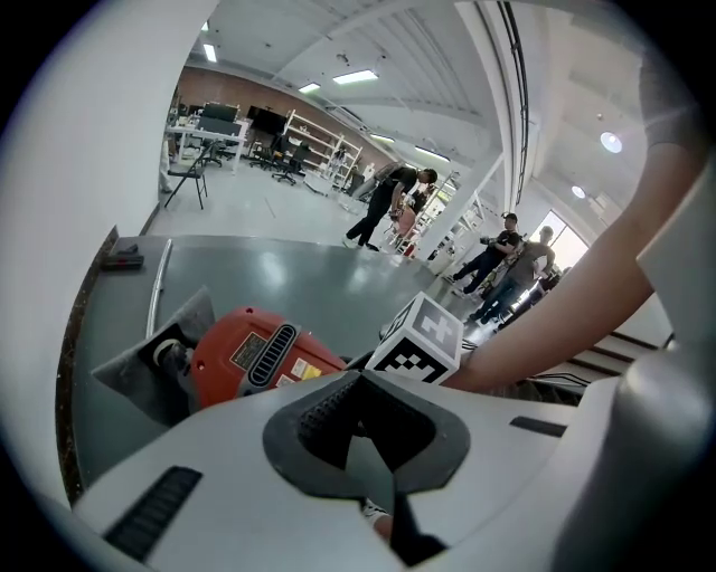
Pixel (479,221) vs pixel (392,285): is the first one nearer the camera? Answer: nope
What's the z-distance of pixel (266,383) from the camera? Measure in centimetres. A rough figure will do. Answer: about 19 centimetres
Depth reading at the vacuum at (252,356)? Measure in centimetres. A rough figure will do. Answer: about 22 centimetres
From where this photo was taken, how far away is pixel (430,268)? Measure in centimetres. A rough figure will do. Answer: about 288 centimetres
